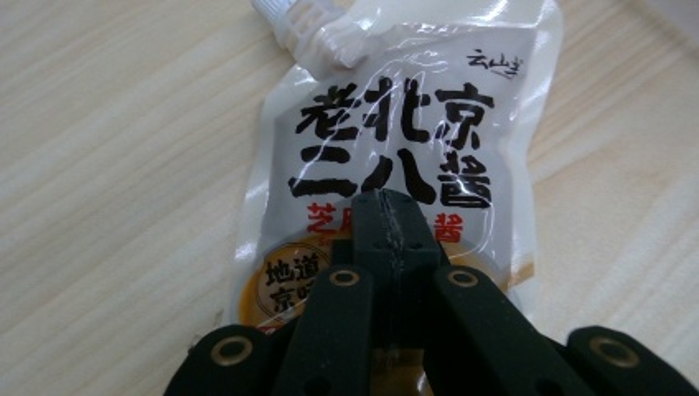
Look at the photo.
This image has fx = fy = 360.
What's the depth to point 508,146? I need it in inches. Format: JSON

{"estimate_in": 4.0}

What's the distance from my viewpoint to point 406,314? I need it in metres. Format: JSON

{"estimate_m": 0.078}

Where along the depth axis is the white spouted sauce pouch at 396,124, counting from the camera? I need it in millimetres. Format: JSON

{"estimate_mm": 93}

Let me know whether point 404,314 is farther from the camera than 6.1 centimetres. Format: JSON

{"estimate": true}

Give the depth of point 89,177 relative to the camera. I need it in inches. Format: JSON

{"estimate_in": 4.9}

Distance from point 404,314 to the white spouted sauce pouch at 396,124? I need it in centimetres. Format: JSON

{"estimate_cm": 4.7}

